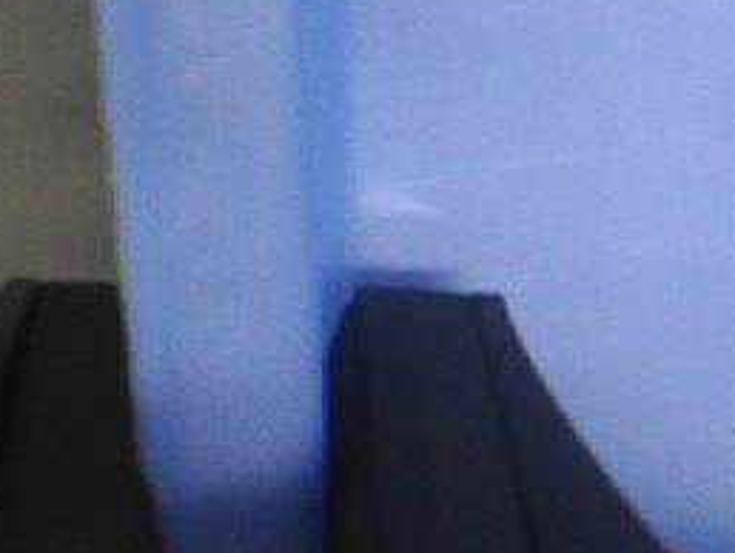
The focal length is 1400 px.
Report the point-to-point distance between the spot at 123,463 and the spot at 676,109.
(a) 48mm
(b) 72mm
b
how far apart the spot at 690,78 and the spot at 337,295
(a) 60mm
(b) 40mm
b
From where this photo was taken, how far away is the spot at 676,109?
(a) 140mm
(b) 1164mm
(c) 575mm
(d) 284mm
a
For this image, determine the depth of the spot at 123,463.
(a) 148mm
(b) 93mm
b
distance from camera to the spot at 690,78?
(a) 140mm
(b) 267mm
a
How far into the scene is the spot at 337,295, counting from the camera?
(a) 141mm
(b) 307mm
a
